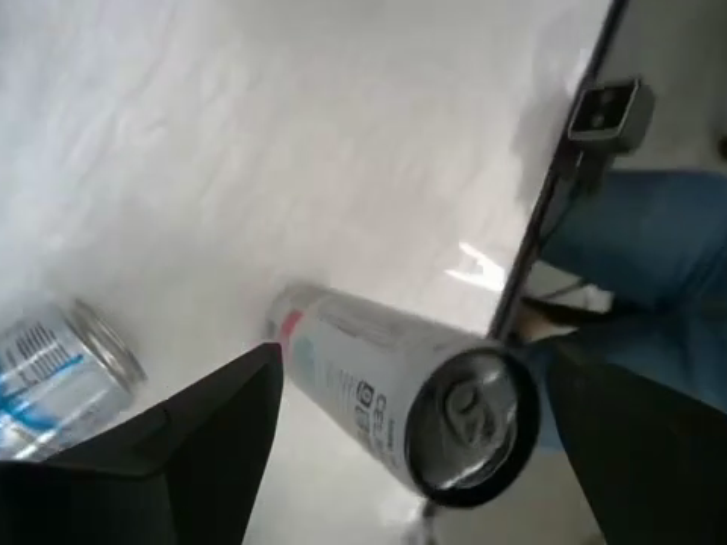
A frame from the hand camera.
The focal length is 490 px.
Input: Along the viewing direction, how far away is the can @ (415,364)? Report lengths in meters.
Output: 0.152 m
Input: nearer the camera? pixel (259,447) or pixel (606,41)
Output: Pixel (259,447)
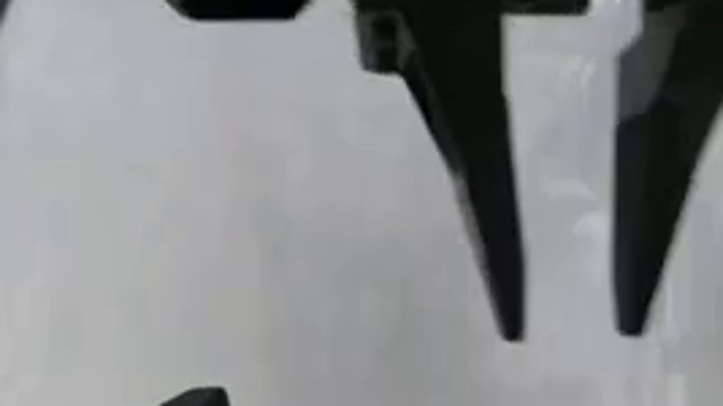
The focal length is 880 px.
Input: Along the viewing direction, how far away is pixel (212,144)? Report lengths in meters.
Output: 0.398 m
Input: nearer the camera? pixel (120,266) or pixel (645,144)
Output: Pixel (645,144)
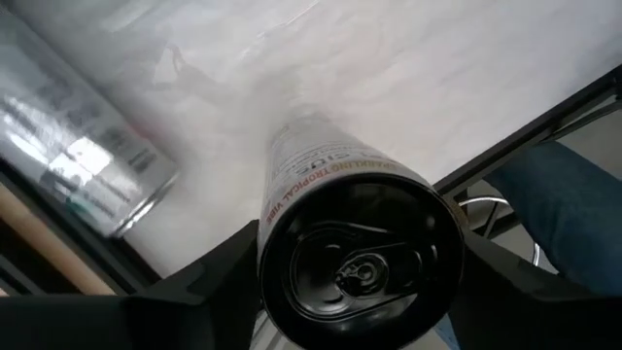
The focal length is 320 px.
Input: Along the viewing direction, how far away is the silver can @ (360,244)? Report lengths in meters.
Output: 0.081 m
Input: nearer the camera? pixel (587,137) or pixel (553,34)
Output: Pixel (553,34)
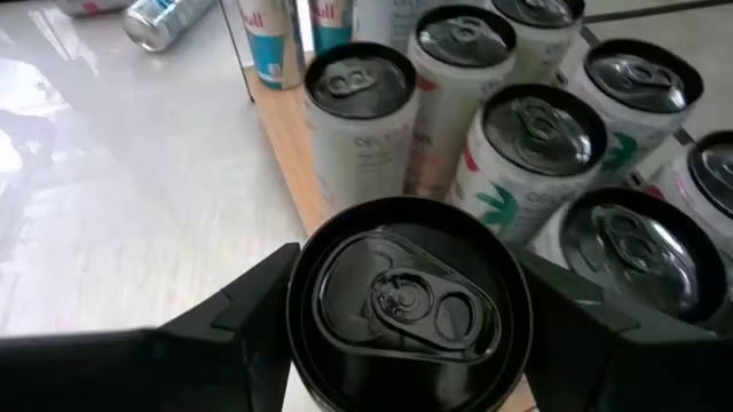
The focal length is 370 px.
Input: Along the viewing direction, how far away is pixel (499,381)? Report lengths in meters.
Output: 0.079 m
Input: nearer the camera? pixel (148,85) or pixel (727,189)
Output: Pixel (727,189)
